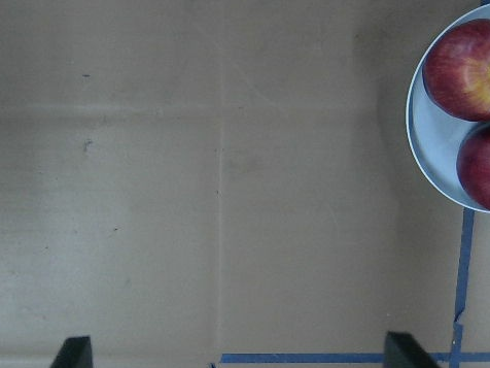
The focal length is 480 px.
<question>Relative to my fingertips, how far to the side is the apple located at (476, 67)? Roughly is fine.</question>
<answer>Right by 192 mm</answer>
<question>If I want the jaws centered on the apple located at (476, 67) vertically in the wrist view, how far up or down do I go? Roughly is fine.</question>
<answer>Up by 117 mm</answer>
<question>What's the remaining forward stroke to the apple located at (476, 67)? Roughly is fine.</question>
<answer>211 mm</answer>
